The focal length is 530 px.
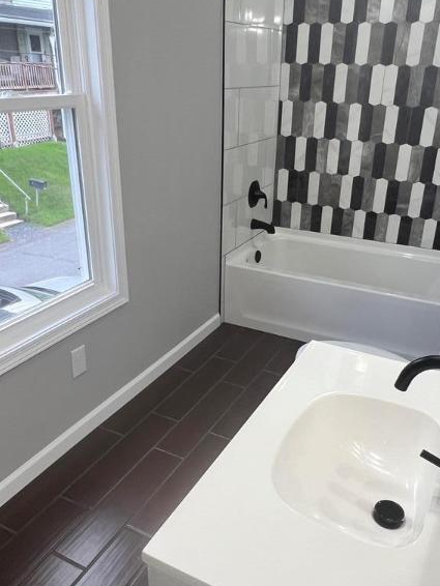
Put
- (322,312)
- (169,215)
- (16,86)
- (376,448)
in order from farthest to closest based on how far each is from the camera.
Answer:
1. (322,312)
2. (169,215)
3. (16,86)
4. (376,448)

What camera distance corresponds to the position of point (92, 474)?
7.17 feet

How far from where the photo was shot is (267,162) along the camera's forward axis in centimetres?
372

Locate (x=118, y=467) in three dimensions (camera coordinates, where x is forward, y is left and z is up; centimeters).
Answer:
(223, 43, -74)

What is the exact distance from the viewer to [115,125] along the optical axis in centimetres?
223

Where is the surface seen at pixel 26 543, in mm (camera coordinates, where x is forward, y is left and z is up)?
(1847, 689, -890)

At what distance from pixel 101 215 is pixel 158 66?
722 mm

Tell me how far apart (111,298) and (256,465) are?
1.49m

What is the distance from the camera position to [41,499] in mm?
2045

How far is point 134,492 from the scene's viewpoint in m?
2.09

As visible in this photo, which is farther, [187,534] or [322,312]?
[322,312]

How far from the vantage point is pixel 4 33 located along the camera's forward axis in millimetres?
1823

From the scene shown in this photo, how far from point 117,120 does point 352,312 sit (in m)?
1.73

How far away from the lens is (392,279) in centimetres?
355

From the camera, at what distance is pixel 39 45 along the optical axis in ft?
6.42

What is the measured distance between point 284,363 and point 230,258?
2.58ft

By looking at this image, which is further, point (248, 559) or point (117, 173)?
point (117, 173)

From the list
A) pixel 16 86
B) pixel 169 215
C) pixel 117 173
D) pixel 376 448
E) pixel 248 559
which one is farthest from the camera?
pixel 169 215

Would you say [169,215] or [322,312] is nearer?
[169,215]

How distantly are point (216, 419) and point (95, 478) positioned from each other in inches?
25.7

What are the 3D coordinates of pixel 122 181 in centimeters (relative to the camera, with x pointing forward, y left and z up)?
(235, 42, 48)

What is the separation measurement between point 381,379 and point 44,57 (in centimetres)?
161

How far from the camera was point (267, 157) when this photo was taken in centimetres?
370
